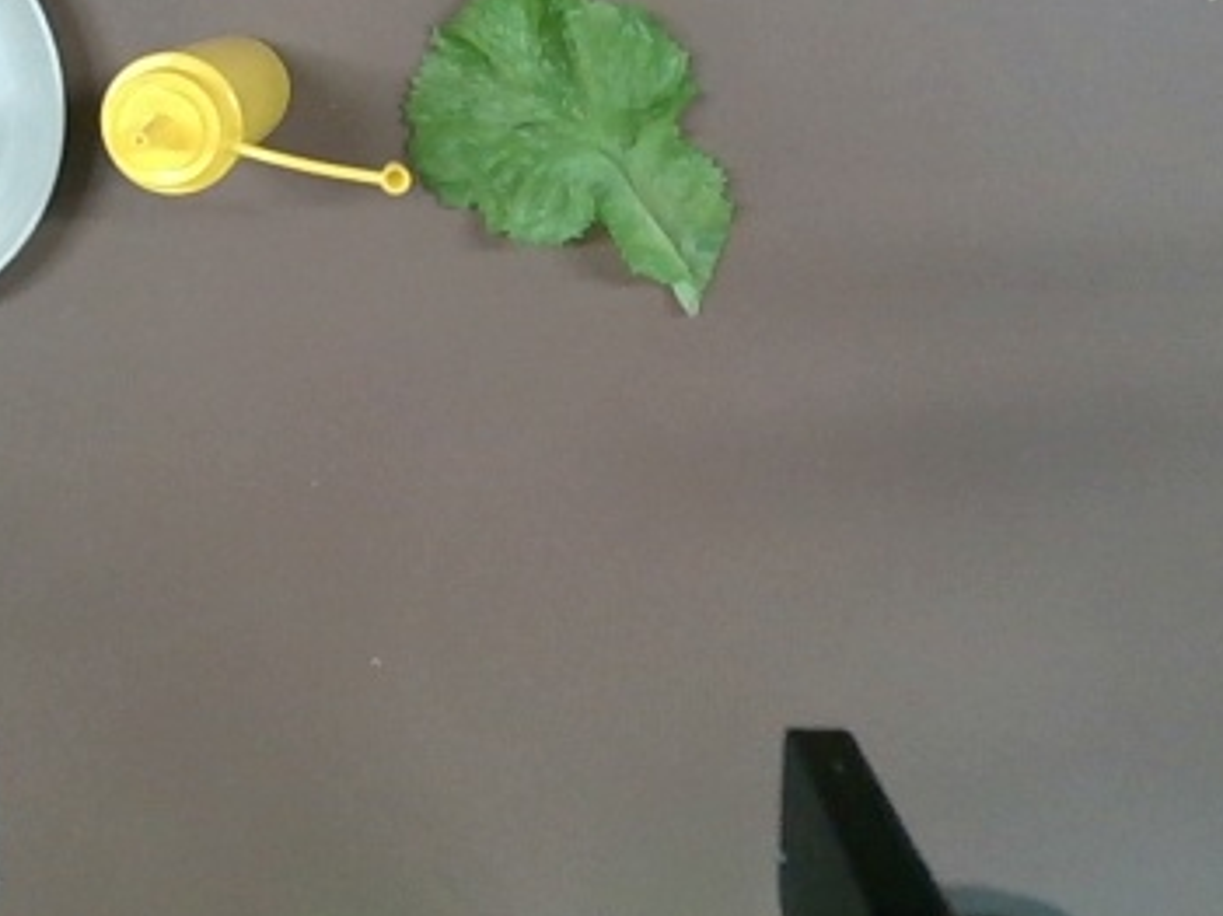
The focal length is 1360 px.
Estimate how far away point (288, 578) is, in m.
0.645
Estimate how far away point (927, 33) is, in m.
0.590
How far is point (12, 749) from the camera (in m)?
0.663
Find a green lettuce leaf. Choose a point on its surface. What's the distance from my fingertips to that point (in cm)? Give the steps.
Where the fingertips would meet: at (398, 760), depth: about 16.4 cm
Green lettuce leaf: at (553, 96), depth: about 58.0 cm
Ahead = object depth - fingertip depth = 58.0 - 16.4 = 41.6 cm
Right of the fingertips: about 3.9 cm
Down from the fingertips: about -13.3 cm
Total distance = sqrt(ahead^2 + right^2 + down^2) = sqrt(41.6^2 + 3.9^2 + (-13.3)^2) = 43.8 cm
